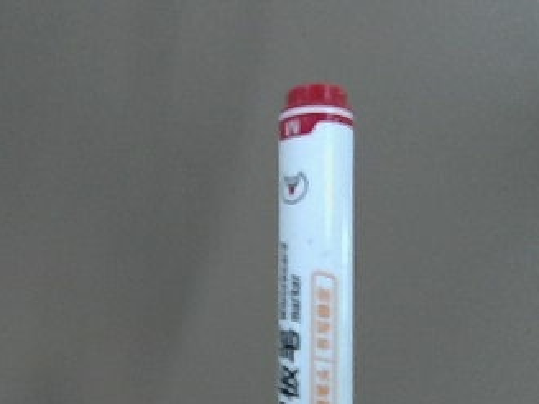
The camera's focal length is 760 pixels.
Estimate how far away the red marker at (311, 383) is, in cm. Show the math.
Actual size ≈ 1.4 cm
Endpoints: (277, 383), (353, 383)
Size in pixels = 353 − 277 = 76 px
Depth = focal length × actual size / size in pixels = 760 × 1.4 / 76 = 14.0 cm
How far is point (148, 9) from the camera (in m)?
0.29
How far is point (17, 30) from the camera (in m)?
0.29
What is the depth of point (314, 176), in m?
0.14
